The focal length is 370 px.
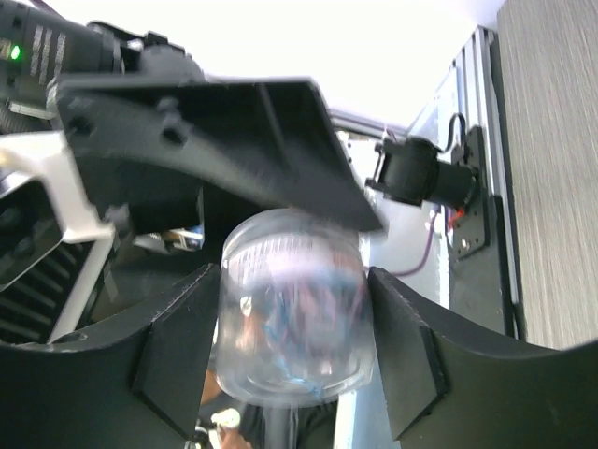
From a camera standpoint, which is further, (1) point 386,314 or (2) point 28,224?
(2) point 28,224

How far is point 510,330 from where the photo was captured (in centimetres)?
39.1

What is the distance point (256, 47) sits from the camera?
724mm

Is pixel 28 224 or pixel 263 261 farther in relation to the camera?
pixel 28 224

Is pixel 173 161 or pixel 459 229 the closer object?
pixel 173 161

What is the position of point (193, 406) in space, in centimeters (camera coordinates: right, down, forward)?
(-3.3, 5.6, 11.2)

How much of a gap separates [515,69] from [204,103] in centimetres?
50.8

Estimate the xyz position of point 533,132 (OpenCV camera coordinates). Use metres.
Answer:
(0.274, -0.108, 0.426)

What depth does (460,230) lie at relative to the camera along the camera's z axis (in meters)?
0.510

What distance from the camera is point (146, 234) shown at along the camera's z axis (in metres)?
0.193

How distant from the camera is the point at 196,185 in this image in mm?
182

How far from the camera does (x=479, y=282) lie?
453 millimetres

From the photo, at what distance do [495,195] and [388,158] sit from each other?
0.143 metres

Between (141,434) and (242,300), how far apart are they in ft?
0.167

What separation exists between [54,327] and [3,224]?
368.3 centimetres

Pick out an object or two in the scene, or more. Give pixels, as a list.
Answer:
- clear lilac round disc (291, 318)

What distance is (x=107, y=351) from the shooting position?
0.203ft

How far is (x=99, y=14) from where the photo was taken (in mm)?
672
